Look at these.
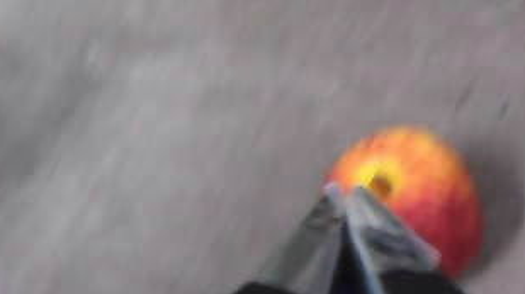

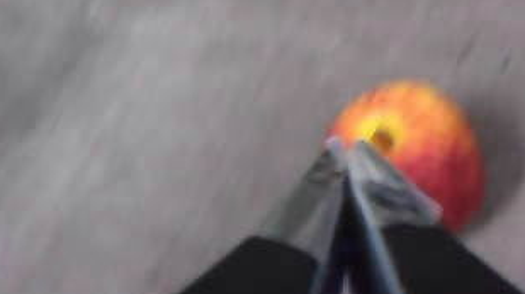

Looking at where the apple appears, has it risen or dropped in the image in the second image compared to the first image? Risen
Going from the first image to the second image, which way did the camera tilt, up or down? Down
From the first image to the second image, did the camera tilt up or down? Down
